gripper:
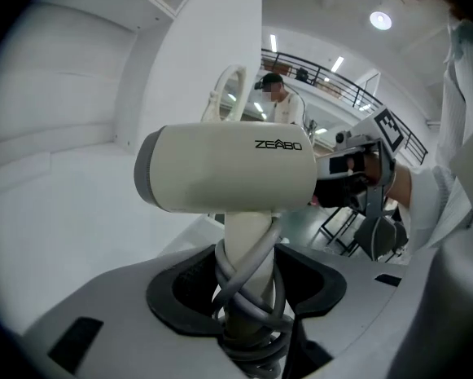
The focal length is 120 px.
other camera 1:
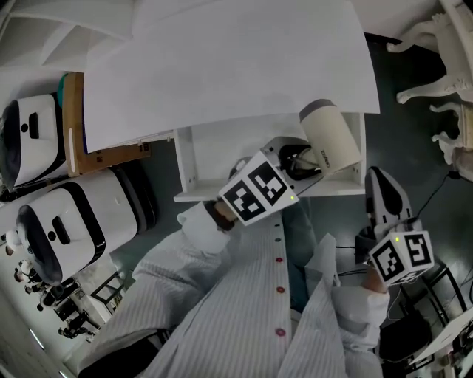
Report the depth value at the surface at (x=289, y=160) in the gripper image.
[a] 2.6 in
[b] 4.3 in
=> a
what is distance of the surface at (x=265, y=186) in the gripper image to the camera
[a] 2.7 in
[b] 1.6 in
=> a
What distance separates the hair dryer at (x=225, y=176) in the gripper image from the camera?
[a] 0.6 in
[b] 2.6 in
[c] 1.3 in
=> b
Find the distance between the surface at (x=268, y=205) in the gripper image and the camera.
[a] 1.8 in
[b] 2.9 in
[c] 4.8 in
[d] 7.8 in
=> b
